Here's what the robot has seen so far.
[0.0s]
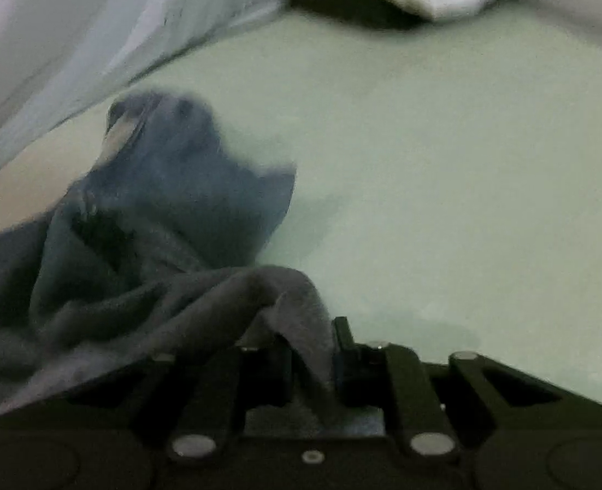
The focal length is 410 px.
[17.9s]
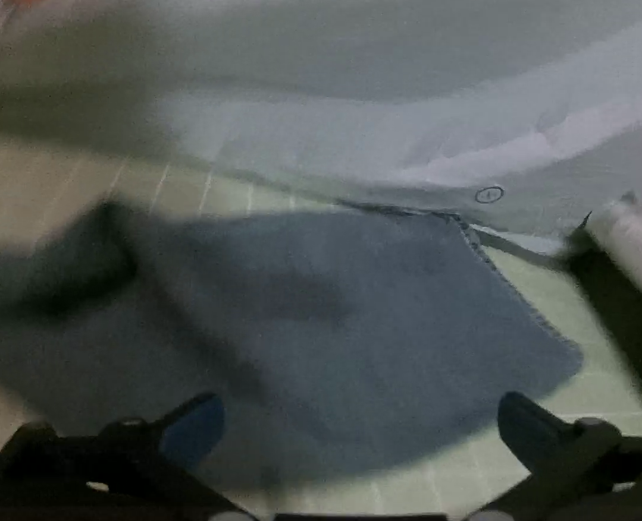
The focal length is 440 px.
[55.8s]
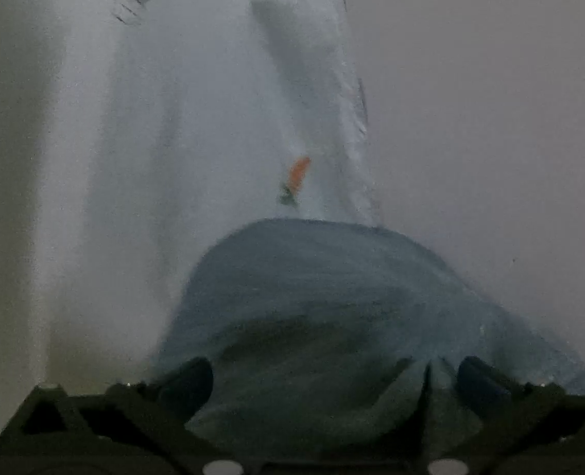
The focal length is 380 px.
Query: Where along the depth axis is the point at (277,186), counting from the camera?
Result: 37 centimetres
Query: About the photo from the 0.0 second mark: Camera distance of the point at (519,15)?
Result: 43 centimetres
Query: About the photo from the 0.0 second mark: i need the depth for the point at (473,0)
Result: 39 centimetres
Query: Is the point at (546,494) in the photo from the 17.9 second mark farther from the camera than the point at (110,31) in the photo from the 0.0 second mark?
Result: No
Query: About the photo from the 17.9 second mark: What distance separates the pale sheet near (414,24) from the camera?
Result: 30 centimetres
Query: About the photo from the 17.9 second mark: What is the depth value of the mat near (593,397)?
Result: 30 centimetres
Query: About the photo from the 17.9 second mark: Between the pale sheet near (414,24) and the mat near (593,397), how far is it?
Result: 33 centimetres
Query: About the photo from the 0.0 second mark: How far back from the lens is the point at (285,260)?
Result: 23 centimetres
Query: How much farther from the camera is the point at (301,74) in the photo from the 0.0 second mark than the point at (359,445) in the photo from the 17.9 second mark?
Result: 19 centimetres
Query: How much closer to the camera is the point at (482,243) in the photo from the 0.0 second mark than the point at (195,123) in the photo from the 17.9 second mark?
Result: 15 centimetres
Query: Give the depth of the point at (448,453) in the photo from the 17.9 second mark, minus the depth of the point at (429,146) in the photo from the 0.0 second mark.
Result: -5 centimetres
